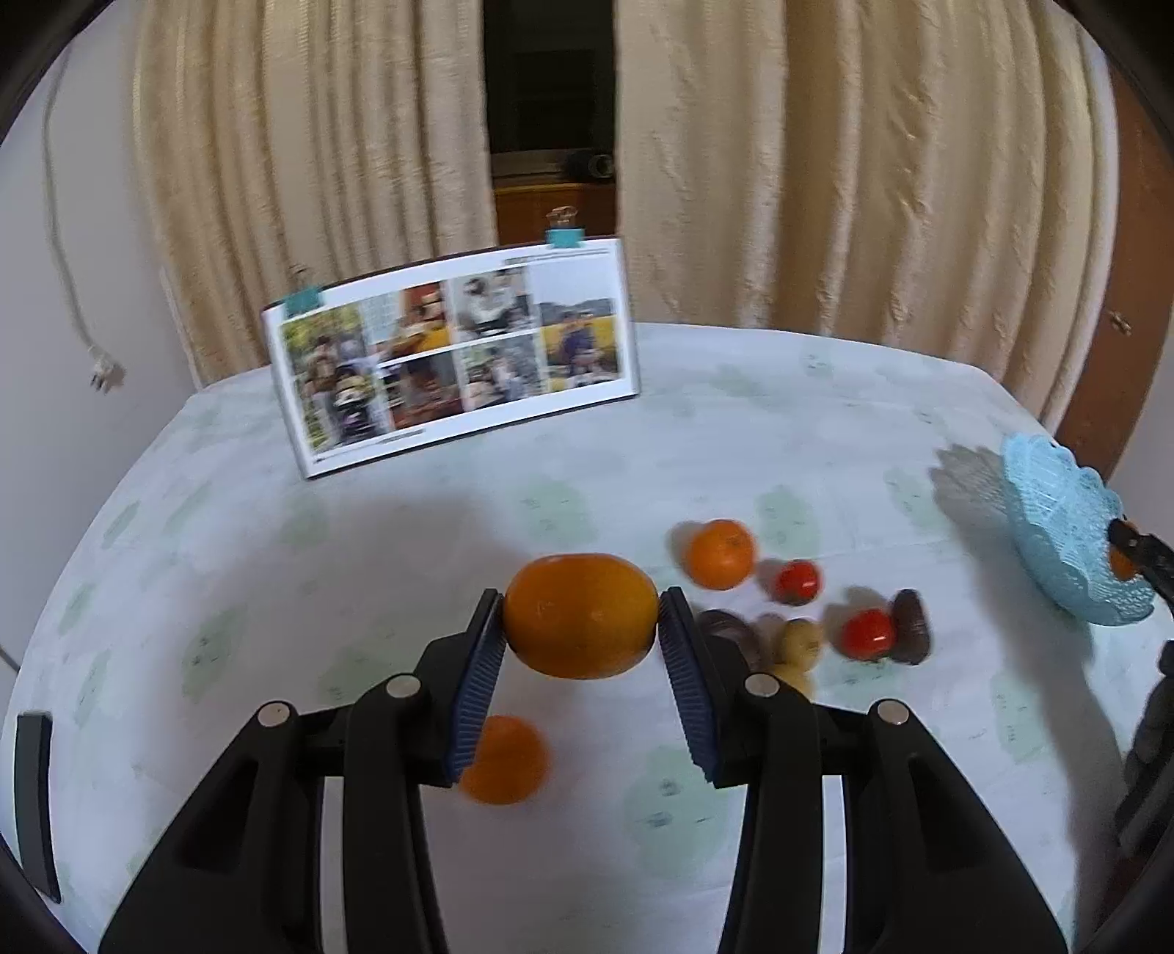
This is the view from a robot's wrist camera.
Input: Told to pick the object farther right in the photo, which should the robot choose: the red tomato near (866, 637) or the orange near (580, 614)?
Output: the red tomato
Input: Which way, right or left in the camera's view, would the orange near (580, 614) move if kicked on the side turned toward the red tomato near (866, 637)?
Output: left
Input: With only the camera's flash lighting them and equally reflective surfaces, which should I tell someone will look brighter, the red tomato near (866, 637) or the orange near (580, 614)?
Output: the orange
